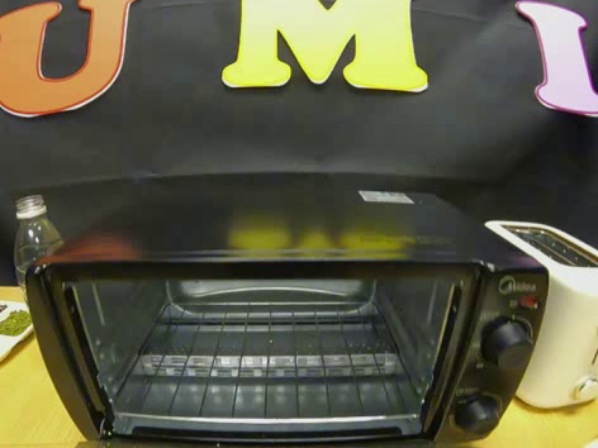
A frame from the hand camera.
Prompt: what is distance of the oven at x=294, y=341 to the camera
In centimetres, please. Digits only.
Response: 37.0

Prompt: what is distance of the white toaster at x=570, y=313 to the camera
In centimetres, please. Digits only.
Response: 27.1

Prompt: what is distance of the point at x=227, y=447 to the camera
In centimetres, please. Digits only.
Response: 24.7

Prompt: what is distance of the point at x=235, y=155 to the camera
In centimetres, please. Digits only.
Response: 61.8

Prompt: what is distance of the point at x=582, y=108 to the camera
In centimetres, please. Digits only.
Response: 60.6

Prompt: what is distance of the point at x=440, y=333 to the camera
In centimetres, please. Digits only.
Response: 24.3

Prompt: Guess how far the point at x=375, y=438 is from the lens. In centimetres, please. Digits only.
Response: 24.8

